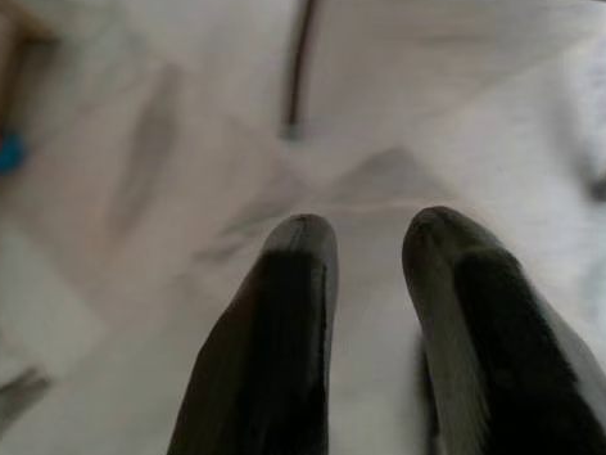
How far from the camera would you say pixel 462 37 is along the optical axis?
709mm

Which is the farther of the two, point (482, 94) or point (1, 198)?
point (1, 198)

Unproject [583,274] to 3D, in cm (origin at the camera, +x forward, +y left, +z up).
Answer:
(62.4, -34.4, -5.8)

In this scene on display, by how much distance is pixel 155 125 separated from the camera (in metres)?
0.773

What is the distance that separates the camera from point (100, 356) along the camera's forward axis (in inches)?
29.70

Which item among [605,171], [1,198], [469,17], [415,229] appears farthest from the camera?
[1,198]

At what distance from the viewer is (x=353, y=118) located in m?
0.713

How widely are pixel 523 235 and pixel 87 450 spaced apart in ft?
2.108

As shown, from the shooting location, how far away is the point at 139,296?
2.471 ft

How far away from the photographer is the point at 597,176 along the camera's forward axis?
63.3 cm

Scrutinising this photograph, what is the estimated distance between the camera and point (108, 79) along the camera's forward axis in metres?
0.790

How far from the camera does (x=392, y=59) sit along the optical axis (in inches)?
28.28

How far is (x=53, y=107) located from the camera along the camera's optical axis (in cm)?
80.2

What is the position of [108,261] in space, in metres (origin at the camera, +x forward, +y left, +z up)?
(0.769, 0.277, -0.048)

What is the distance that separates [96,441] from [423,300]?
76.7cm

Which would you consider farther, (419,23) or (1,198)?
(1,198)

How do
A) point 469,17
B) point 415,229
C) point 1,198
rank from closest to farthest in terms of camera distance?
point 415,229
point 469,17
point 1,198

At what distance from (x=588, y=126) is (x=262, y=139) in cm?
43.5

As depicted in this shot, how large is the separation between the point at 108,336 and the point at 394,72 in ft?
1.783

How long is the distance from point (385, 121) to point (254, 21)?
249 millimetres

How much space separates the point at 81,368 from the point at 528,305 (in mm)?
792

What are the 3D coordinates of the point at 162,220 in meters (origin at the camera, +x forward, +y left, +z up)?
(0.757, 0.199, 0.011)

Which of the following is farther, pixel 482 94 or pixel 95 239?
pixel 95 239
